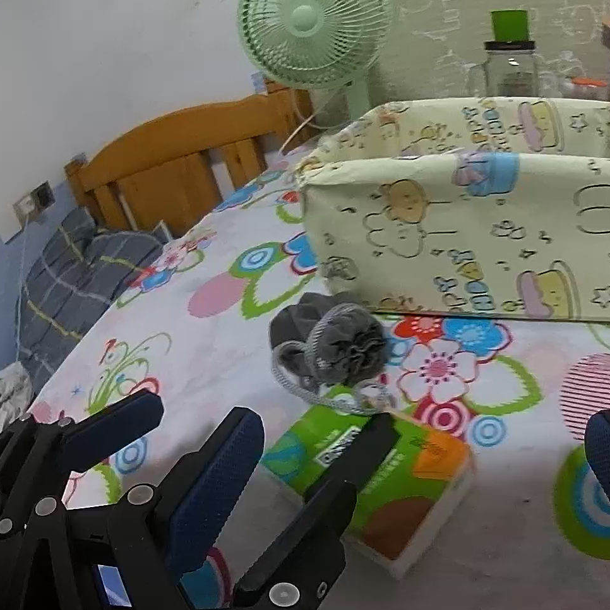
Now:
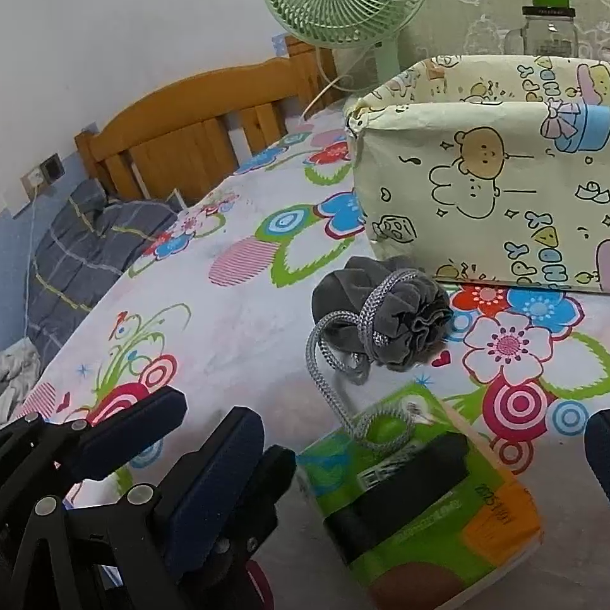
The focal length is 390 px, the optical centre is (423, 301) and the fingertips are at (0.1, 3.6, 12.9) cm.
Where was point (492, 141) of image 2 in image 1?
[413, 190]
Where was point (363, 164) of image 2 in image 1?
[309, 213]
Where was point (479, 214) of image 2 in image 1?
[409, 253]
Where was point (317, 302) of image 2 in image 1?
[273, 332]
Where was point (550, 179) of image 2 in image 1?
[467, 220]
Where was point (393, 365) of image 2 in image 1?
[335, 386]
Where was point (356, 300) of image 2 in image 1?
[304, 331]
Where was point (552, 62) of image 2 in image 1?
[496, 103]
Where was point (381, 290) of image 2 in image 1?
[324, 322]
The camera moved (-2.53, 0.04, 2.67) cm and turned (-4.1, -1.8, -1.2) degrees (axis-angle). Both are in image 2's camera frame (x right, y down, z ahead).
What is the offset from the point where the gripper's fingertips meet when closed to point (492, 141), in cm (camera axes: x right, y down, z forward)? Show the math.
Match in image 1: (413, 190)
Lens distortion: too large to triangulate
Estimated depth ≈ 14.3 cm
Right of the camera ≈ 2.7 cm
Down from the camera ≈ -6.3 cm
From the fingertips = (right, down, depth) - fingertips = (2.7, -6.3, 14.3) - (0.1, 3.6, 12.9) = (2.6, -9.9, 1.4) cm
If I closed now, would that point be between the fingertips? no
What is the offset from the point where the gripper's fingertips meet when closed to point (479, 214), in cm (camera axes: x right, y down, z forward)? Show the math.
Match in image 1: (409, 253)
Lens distortion: small
Without the rotation = (409, 253) rotated by (4.1, 1.8, 1.2) degrees = (422, 224)
Parallax in x = 422 - 479 = -57 px
Pixels from centre = 422 - 423 = -1 px
Depth = (focal length * move right - pixels from centre * move ahead) / parallax = (390 * (-2.53) - (-1) * 2.67) / (-57) = (-986.7 - (-2.67)) / (-57) = -984.03 / (-57) = 17.3 cm
Right of the camera ≈ 2.6 cm
Down from the camera ≈ -4.0 cm
From the fingertips = (right, down, depth) - fingertips = (2.6, -4.0, 17.3) - (0.1, 3.6, 12.9) = (2.5, -7.6, 4.4) cm
If I closed now, would that point be between the fingertips? no
